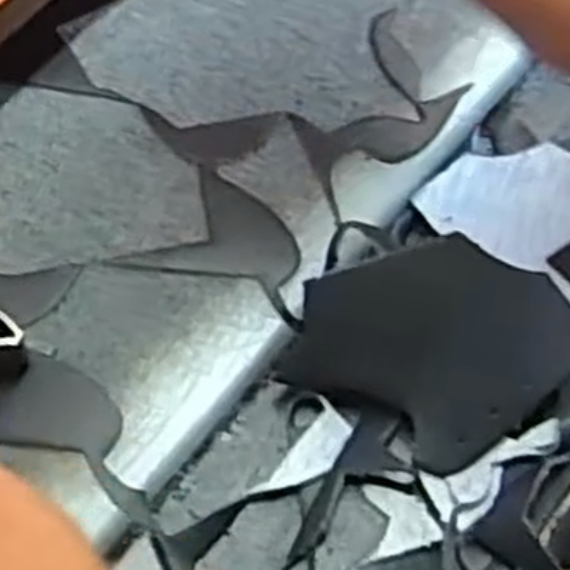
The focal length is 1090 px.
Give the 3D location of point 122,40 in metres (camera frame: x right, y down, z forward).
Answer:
(-0.083, -0.124, 0.548)

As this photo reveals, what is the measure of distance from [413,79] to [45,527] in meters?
0.308

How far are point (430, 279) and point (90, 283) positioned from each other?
153mm

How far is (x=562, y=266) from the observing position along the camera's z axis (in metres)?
0.524

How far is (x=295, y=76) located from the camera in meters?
0.545

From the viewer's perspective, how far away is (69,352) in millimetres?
477

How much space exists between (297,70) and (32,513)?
286mm

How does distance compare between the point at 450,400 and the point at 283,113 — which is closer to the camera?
the point at 450,400

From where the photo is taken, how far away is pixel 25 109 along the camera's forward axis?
0.528m

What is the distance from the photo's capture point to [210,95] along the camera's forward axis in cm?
53.3

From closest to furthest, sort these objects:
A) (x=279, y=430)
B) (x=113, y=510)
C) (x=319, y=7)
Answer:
(x=113, y=510) → (x=279, y=430) → (x=319, y=7)

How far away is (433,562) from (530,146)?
0.221m

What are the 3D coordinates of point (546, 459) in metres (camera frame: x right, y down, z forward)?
(0.113, 0.075, 0.473)

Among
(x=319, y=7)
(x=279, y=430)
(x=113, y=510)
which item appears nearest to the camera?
(x=113, y=510)

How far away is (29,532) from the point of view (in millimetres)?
335

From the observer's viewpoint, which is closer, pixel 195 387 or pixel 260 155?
pixel 195 387

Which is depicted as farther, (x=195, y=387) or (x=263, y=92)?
(x=263, y=92)

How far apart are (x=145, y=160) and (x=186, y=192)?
0.027 meters

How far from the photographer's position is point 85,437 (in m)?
0.463

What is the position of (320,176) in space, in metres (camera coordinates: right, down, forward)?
(0.017, -0.052, 0.514)

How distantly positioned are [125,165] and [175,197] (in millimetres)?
31

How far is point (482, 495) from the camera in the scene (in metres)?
0.474

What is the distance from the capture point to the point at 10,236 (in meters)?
0.498
